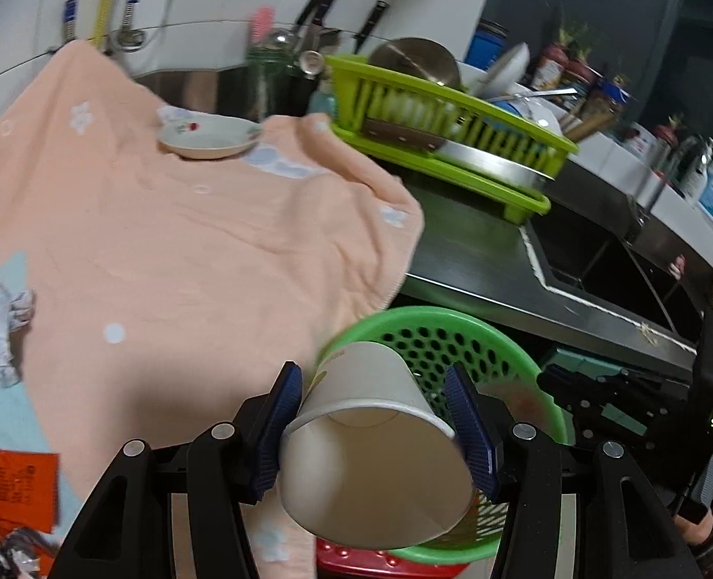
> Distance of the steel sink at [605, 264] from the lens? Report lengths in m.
Close to 0.696 m.
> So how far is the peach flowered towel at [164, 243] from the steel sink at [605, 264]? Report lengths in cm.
~98.4 cm
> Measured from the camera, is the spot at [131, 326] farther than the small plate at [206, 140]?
No
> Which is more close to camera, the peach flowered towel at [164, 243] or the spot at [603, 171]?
The peach flowered towel at [164, 243], it seems.
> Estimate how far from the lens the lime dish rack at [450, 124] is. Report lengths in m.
0.414 m from the camera.
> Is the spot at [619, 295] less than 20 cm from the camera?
No
